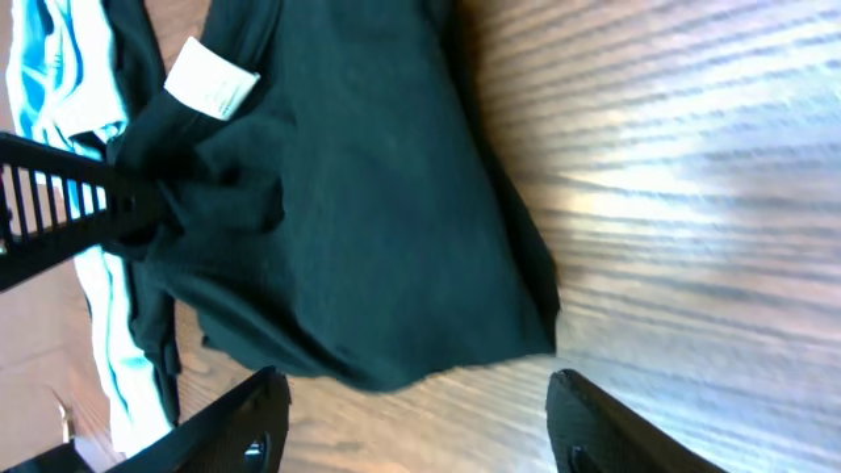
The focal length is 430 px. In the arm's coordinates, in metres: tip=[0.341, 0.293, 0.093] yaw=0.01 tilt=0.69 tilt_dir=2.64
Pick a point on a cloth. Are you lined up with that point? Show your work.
Cloth: at (68, 113)
Spot straight below the gripper: (563, 297)
Error right in the picture ≈ -0.433 m
Error up in the picture ≈ 0.109 m
Picture right, in the arm's axes = (cos(yaw), sin(yaw)) = (cos(0.01), sin(0.01)) = (1.000, 0.010)
Picture up, in the arm's axes = (-sin(yaw), cos(yaw)) = (-0.010, 1.000)
Move = error right · picture right + error up · picture up = -0.433 · (1.000, 0.010) + 0.109 · (-0.010, 1.000) = (-0.434, 0.105) m
New position = tip + move = (0.341, 0.293) + (-0.434, 0.105) = (-0.093, 0.398) m
Length of the move = √((-0.434)² + 0.105²) = 0.447 m
Lined up (within 0.02 m)? 0.447 ≥ 0.02, so no
